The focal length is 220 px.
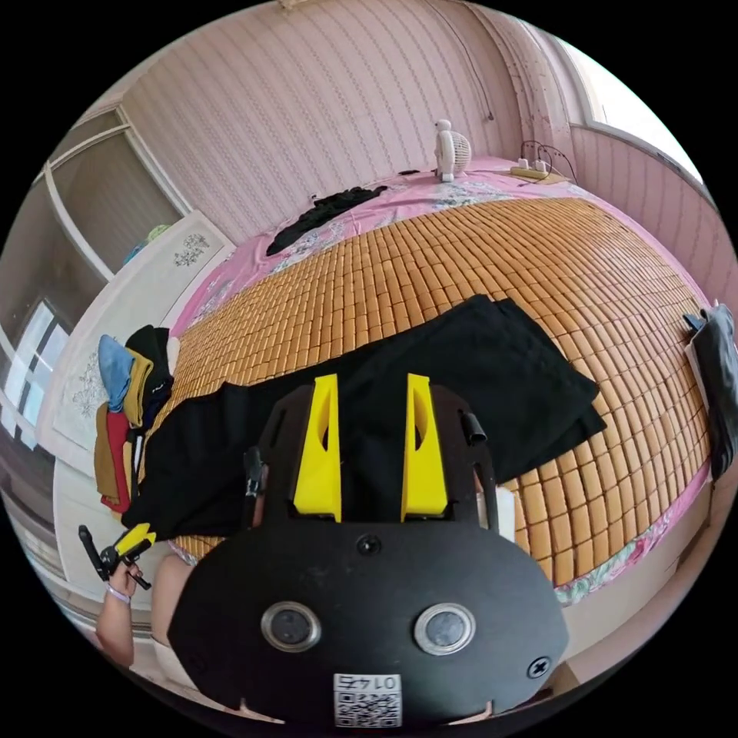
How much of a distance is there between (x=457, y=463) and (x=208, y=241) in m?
2.041

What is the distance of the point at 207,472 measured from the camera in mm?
260

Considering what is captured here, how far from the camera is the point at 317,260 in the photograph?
59.9 centimetres

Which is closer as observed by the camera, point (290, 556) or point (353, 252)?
point (290, 556)

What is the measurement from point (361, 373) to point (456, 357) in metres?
0.123

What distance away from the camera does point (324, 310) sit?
42.9 centimetres

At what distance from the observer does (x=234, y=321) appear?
0.593m

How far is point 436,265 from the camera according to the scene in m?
0.382

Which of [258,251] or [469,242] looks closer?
[469,242]

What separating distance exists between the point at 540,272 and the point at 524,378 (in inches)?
9.44

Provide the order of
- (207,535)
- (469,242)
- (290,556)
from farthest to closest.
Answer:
(469,242), (207,535), (290,556)

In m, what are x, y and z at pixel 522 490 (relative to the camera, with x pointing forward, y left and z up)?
(0.162, -0.148, -0.111)

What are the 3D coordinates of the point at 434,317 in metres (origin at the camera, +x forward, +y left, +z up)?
(0.316, -0.099, 0.091)

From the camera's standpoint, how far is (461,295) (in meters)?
0.320

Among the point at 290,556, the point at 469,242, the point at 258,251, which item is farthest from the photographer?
the point at 258,251

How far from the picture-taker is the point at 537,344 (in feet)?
0.727

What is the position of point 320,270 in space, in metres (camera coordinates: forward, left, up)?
(0.548, 0.140, 0.294)

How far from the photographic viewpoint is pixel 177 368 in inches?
24.92

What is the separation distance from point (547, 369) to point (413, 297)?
242mm

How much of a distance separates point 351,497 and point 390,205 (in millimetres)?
918

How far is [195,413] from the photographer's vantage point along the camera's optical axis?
38.1cm

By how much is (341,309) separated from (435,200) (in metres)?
0.587
